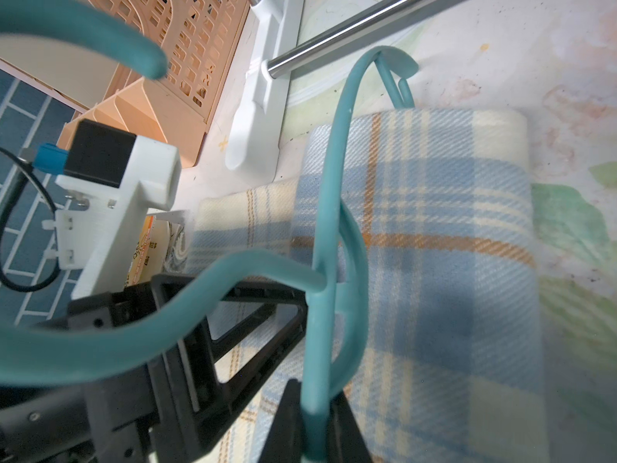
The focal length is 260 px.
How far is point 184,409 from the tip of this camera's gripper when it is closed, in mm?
54

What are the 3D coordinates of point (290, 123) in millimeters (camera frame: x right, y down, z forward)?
(-21, -114, 301)

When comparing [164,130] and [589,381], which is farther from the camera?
[164,130]

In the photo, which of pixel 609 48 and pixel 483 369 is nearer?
pixel 483 369

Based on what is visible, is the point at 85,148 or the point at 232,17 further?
the point at 232,17

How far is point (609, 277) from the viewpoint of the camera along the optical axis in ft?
0.43

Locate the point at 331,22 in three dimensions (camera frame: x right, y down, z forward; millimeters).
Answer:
(28, -233, 321)

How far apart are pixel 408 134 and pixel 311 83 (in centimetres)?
17.3

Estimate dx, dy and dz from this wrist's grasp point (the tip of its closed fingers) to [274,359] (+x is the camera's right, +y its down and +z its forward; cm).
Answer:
(-1.9, 1.4, 5.1)

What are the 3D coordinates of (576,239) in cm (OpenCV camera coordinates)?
(14.5, 0.4, 14.2)

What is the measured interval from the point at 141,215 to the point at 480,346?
0.19 m

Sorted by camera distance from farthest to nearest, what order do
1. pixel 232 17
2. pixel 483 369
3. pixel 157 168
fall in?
pixel 232 17 → pixel 157 168 → pixel 483 369

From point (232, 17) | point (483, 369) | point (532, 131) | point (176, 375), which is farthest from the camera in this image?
point (232, 17)

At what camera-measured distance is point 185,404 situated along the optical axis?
0.10 metres

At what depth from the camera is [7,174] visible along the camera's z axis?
0.44 m

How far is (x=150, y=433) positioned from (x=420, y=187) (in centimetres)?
17.9

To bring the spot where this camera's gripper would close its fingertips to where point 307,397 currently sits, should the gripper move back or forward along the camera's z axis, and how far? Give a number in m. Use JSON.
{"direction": "back", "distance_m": 0.021}

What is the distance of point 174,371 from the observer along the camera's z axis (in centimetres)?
10.4

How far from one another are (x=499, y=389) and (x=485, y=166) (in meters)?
0.11

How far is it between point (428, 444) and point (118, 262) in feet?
0.58

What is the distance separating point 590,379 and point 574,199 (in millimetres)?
88

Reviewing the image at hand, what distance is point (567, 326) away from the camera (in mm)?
132

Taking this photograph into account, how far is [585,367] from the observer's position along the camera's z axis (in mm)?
125

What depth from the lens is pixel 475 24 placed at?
0.22 metres

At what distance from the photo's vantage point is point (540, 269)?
0.14 m

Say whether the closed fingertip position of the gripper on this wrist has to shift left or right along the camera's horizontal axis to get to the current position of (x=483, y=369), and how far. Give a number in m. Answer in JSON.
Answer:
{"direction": "right", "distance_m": 0.087}

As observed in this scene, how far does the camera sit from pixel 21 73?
380 mm
